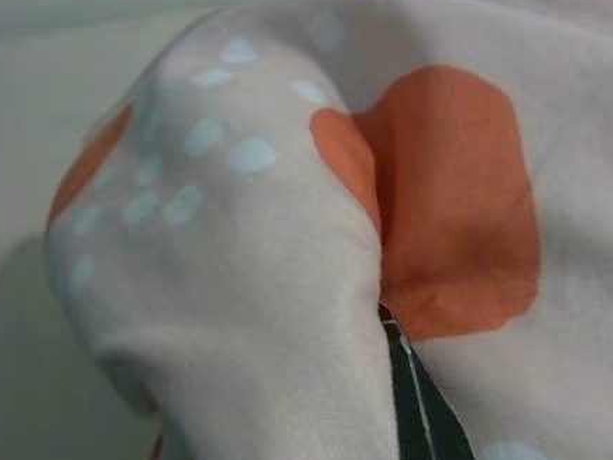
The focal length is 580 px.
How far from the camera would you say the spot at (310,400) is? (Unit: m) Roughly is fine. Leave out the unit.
0.07
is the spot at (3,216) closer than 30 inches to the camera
Yep
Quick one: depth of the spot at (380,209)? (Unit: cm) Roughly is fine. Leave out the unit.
11
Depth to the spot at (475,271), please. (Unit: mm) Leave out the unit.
101
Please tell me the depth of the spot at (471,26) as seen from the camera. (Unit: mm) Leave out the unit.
123
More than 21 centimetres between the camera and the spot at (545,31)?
Nope
